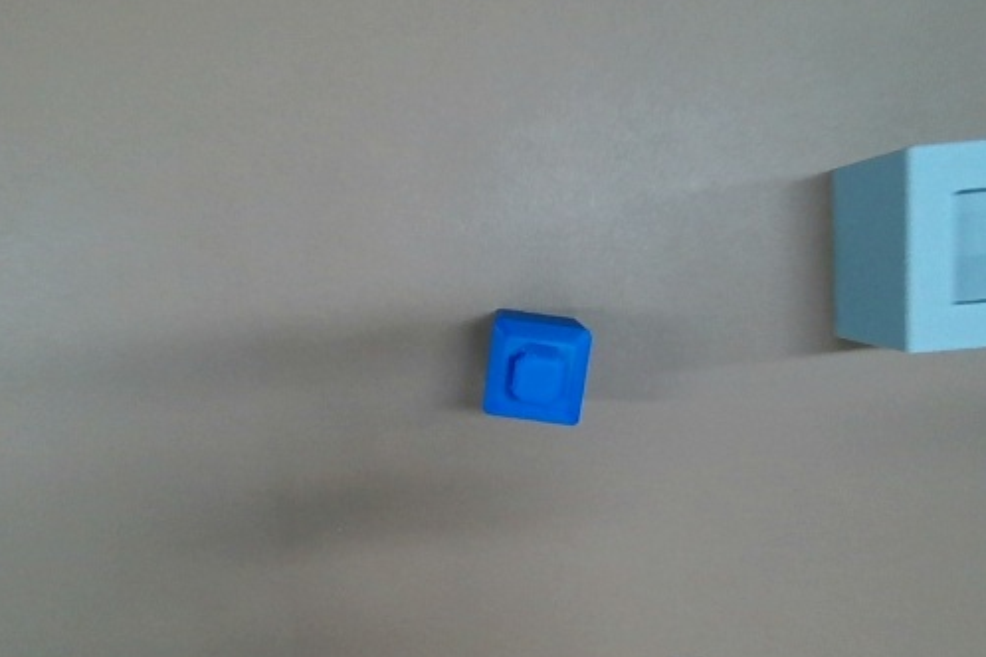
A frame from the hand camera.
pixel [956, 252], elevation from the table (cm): 7.0
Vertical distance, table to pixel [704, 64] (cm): 0.0
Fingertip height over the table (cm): 27.7
